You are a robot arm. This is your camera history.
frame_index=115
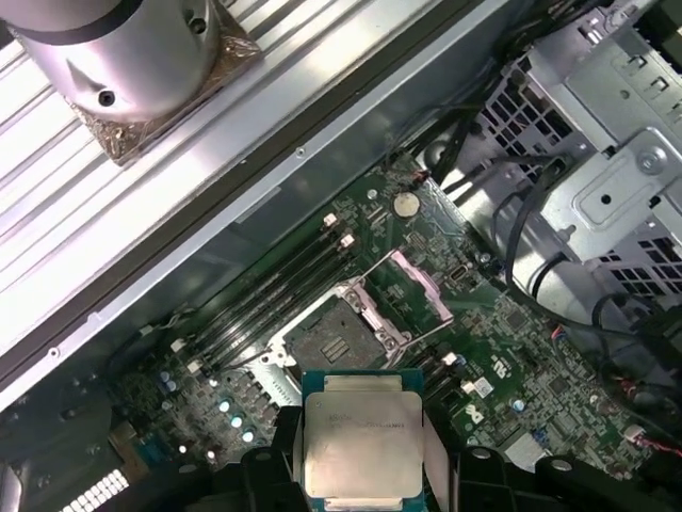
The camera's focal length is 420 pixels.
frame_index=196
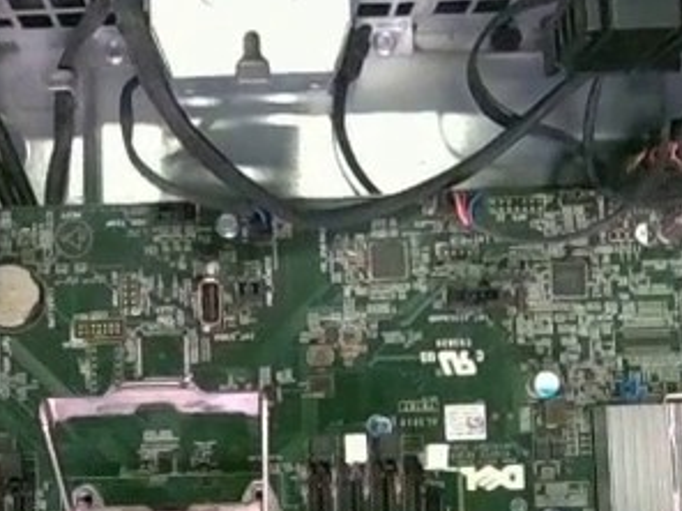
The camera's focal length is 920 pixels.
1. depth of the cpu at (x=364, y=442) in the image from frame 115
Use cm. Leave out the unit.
15.3
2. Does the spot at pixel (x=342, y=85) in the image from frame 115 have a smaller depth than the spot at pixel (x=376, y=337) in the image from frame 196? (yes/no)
Yes
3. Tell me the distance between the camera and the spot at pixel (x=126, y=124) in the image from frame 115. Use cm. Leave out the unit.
35.6
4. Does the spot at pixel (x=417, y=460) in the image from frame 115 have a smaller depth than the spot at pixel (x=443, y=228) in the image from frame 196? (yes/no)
Yes
